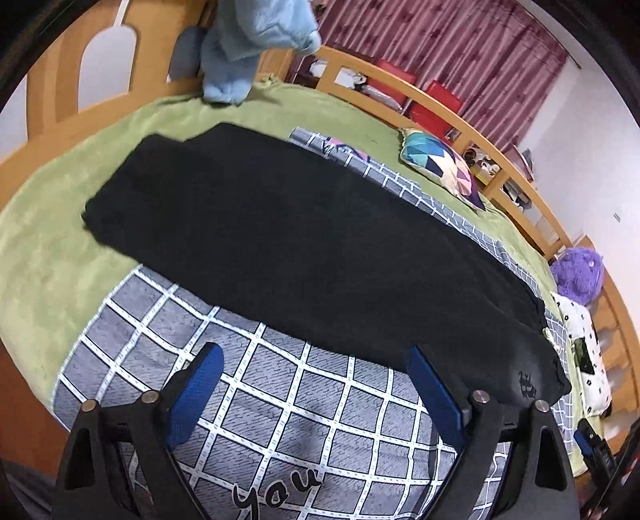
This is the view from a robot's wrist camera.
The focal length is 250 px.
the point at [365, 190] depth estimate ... 41 centimeters.
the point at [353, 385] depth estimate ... 20 centimeters.
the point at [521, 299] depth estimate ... 46 centimeters.
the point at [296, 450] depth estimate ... 15 centimeters.
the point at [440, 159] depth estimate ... 68 centimeters.
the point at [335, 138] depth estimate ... 58 centimeters.
